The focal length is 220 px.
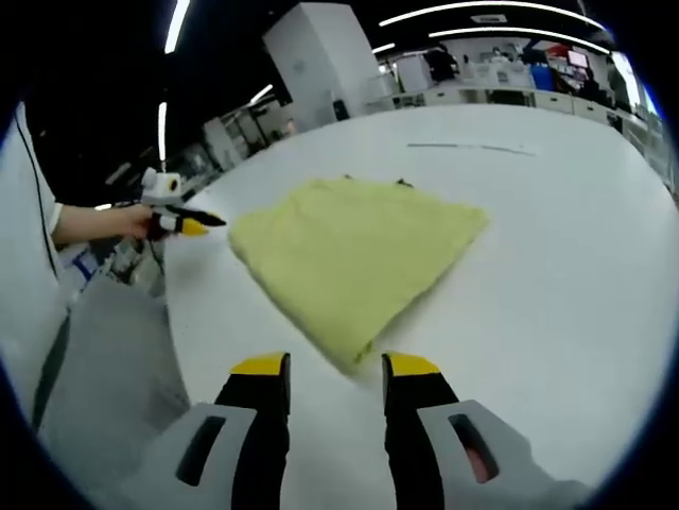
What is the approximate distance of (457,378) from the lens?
107 millimetres

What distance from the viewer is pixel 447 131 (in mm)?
447

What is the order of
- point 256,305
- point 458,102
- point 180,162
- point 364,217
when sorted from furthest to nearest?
point 180,162, point 458,102, point 364,217, point 256,305

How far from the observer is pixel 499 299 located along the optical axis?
13.1cm

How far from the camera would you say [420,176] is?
1.018 ft

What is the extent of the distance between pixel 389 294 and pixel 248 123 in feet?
23.173

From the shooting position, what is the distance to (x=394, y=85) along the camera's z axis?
2.053 m

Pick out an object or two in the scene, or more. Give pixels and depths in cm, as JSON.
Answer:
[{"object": "garment", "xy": [350, 255], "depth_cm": 21.7}]

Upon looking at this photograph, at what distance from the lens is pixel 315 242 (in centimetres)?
25.6

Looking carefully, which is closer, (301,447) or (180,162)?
(301,447)

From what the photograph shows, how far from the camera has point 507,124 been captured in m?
0.378

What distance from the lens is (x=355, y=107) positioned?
241.4 centimetres

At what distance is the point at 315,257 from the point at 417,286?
11.4 cm

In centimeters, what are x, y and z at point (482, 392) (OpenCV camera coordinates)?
(8.6, 8.0, 9.3)

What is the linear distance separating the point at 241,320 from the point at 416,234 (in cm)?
20.1

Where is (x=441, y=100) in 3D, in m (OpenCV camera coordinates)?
(1.062, -1.554, 1.676)

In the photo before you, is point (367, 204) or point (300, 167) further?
point (300, 167)

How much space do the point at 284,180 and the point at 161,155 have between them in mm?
6251
